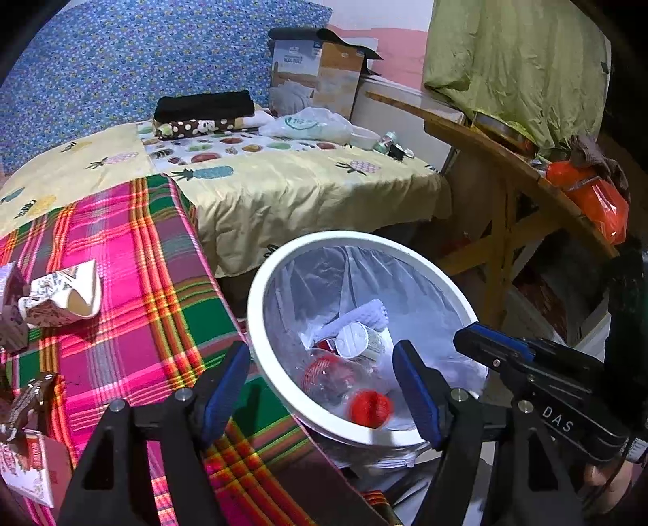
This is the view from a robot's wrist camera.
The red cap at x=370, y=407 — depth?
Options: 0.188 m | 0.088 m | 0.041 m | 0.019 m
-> 0.188 m
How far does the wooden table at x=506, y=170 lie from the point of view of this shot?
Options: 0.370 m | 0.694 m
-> 0.370 m
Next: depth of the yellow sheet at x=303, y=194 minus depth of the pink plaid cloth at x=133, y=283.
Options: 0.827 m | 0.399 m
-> 0.399 m
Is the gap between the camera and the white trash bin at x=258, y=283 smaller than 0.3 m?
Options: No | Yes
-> Yes
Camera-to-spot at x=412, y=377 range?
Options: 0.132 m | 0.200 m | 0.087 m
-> 0.087 m
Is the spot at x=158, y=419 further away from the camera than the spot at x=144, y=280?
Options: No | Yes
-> No
